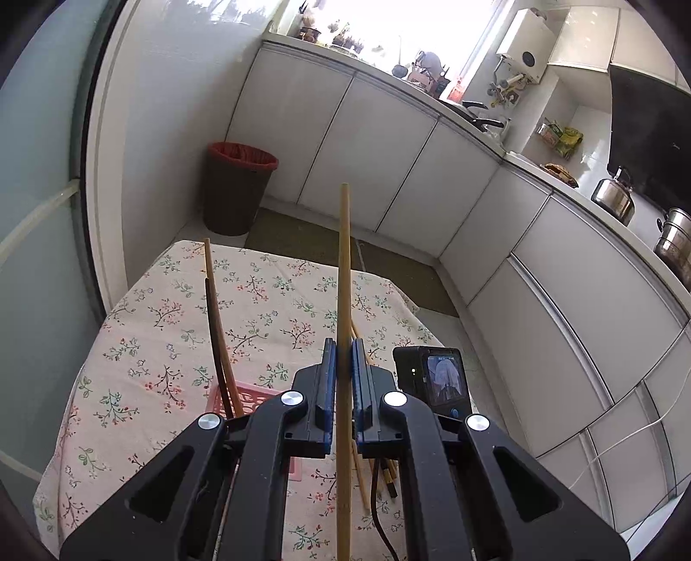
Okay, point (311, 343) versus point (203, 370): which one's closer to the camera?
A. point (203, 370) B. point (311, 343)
A
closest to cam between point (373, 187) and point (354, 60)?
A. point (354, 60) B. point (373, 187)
A
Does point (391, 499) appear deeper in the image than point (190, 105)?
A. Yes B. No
B
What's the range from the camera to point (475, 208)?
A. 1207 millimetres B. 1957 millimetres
A
